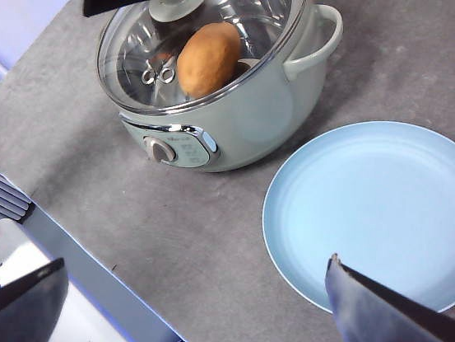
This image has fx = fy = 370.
Prompt: Find the true width of the brown potato near 206,61. Reply in plain English.
Response: About 63 millimetres across.

Prompt: Any idea how far the brown potato near 206,61 is from the plate near 366,193? Reply in plain English.
Response: They're about 220 millimetres apart.

Prompt: Give me the longest visible dimension of the brown potato near 206,61. Reply in plain English.
Response: Maybe 90 millimetres.

Prompt: Of the plate near 366,193 and the lid near 139,47, which sits deeper in the scene? Reply in plain English.
Response: The lid is further away.

